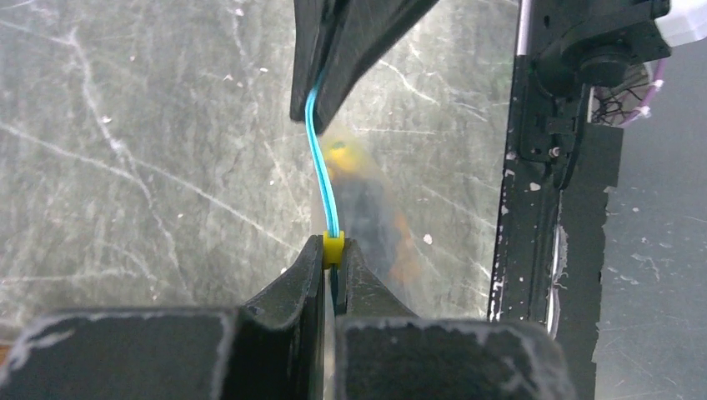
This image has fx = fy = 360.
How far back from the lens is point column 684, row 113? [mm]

392 millimetres

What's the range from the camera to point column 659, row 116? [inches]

15.4 inches

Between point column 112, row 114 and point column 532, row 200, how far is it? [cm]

48.2 centimetres

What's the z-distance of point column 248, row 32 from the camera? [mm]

412 millimetres

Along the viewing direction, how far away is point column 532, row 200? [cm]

39.1 centimetres

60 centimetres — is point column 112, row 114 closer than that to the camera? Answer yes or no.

Yes

